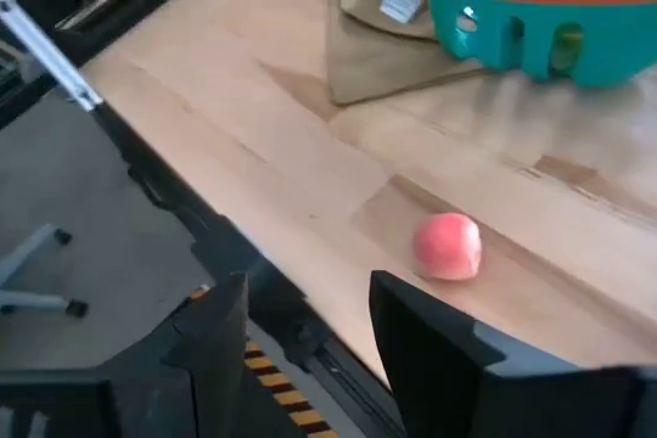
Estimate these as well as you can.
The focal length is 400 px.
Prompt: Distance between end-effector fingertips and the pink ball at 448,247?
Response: 97 mm in a straight line.

